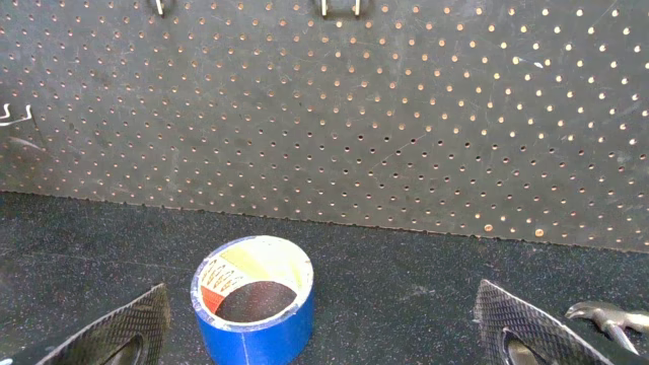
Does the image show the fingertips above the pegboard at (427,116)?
No

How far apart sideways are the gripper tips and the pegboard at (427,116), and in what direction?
Right by 94 mm

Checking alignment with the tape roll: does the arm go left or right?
Left

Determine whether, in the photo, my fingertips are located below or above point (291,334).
Above

